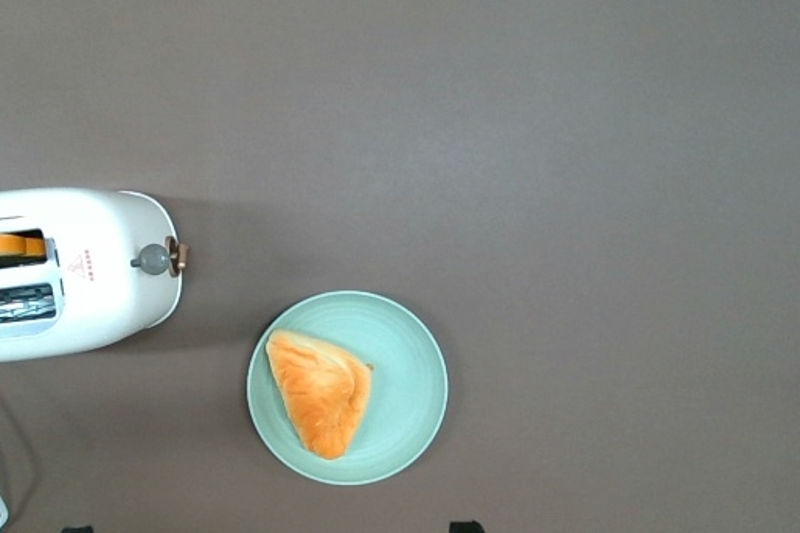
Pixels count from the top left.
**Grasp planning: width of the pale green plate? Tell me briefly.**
About 19.9 cm.

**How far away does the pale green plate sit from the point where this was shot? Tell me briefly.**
Roughly 60.0 cm.

